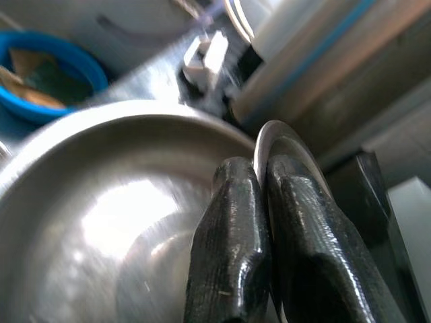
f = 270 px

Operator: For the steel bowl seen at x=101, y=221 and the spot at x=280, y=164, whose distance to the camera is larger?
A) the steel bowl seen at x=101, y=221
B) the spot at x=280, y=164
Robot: A) the steel bowl seen at x=101, y=221
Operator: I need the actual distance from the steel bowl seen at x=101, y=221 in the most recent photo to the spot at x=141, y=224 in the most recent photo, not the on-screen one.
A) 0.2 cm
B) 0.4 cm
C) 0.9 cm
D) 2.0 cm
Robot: D) 2.0 cm
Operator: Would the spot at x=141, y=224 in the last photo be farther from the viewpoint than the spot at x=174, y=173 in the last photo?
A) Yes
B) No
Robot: B) No
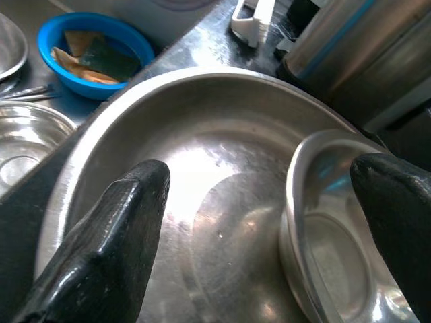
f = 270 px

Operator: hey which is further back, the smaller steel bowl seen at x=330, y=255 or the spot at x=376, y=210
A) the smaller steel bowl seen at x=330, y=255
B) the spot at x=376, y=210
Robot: A) the smaller steel bowl seen at x=330, y=255
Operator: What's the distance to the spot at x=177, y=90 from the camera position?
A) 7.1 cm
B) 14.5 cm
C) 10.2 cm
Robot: B) 14.5 cm
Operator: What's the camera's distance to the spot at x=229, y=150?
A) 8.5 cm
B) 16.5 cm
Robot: B) 16.5 cm
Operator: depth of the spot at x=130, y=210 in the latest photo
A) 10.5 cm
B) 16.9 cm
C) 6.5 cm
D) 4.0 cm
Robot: C) 6.5 cm
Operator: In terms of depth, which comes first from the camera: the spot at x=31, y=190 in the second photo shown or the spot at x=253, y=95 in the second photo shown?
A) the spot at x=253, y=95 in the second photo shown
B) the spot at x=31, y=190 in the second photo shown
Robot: B) the spot at x=31, y=190 in the second photo shown
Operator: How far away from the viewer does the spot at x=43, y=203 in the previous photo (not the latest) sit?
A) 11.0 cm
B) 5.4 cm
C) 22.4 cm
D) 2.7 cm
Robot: A) 11.0 cm
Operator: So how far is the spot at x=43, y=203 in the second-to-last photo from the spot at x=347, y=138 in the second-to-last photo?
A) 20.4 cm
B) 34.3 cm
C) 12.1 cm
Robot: A) 20.4 cm
